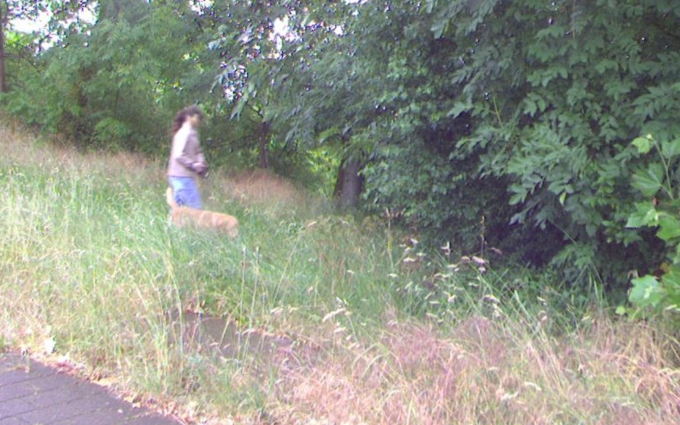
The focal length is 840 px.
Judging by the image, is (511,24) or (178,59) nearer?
(511,24)

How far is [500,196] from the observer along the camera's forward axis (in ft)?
19.4

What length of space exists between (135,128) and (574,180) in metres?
13.7

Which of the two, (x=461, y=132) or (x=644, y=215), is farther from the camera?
(x=461, y=132)

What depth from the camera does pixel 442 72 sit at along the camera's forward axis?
17.9ft

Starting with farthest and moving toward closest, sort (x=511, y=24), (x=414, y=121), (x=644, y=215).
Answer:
(x=414, y=121) → (x=511, y=24) → (x=644, y=215)

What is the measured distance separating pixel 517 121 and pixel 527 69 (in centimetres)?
30

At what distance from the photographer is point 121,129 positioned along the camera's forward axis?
14.9 meters

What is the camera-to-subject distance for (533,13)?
447 cm

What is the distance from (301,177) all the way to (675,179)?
14505 millimetres

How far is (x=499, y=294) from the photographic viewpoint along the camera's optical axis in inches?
236

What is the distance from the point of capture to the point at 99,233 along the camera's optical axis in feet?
24.5

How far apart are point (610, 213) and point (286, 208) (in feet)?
30.4

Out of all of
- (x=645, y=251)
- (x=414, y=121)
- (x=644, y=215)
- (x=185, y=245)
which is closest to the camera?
(x=644, y=215)

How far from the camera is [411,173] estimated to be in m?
5.79

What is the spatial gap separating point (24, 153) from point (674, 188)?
11817mm

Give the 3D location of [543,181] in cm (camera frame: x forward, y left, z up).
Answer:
(433, -107, 15)

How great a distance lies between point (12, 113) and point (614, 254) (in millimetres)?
12238

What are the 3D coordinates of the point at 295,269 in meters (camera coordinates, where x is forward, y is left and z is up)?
(6.94, 0.36, -0.45)

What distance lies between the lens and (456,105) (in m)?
5.30

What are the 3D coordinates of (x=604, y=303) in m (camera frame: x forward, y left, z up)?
(4.53, -1.45, -0.48)

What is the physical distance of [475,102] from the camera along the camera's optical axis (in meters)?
4.92

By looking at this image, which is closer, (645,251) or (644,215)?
(644,215)
